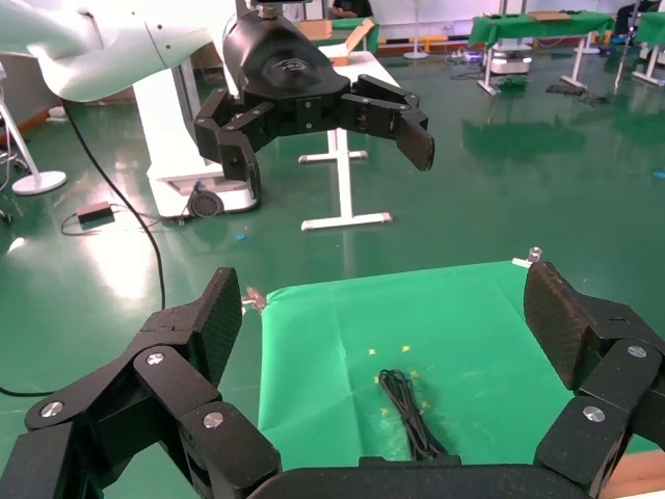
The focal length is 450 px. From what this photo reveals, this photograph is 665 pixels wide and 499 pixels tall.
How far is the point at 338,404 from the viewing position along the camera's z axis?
703mm

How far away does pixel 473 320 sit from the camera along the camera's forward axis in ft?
2.752

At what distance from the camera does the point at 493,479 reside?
2.56 inches

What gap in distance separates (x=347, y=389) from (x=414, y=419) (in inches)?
4.78

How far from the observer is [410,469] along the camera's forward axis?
0.067 m

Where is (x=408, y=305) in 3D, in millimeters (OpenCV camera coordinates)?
(152, 110, 890)

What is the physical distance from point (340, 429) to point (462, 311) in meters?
0.344

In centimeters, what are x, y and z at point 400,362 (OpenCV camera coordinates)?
(11.7, 19.2, 76.6)

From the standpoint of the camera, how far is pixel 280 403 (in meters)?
0.717

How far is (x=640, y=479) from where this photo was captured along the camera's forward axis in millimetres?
548

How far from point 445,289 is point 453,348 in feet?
0.554

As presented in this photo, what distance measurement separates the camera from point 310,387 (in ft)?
2.415

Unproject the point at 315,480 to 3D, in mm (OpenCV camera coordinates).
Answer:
(-2, 34, 67)

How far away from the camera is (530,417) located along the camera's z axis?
0.656m

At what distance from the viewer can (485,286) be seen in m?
0.925

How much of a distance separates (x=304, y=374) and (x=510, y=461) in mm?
338

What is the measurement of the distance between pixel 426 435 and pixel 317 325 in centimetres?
29.9

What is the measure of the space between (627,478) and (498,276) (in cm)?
46.4
